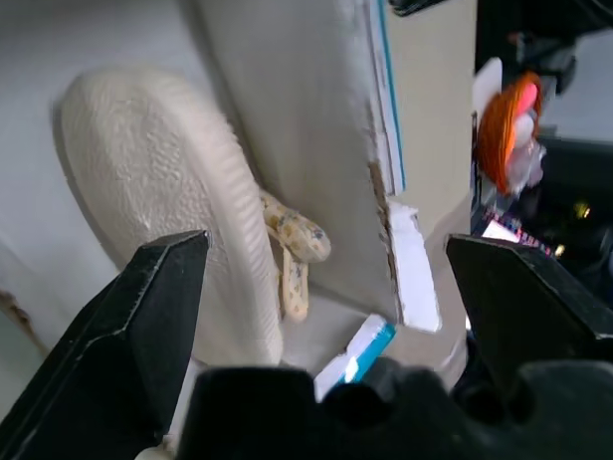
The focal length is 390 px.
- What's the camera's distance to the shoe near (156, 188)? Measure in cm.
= 13.9
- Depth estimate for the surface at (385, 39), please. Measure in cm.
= 14.1
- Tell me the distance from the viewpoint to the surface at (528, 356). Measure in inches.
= 2.7
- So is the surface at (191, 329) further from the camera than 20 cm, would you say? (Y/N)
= N
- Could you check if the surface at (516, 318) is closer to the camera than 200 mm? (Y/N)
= Y
